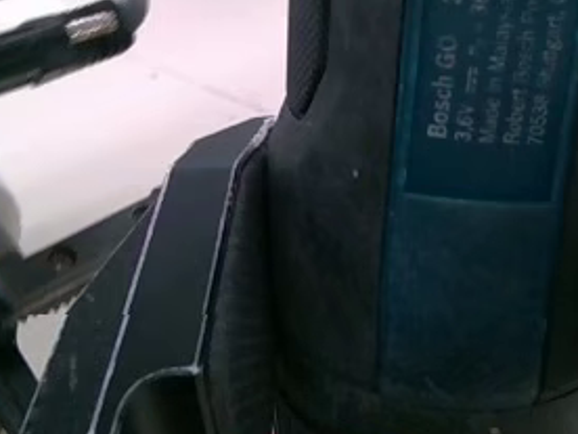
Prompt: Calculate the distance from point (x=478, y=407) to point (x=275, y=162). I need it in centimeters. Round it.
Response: ~3 cm.

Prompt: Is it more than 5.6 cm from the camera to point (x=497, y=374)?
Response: Yes.

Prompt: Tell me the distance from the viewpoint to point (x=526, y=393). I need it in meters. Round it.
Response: ~0.08 m.

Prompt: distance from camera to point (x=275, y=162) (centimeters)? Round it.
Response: ~8 cm.

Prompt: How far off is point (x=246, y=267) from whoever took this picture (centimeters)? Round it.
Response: ~7 cm.

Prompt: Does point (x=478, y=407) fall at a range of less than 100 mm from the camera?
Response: Yes.

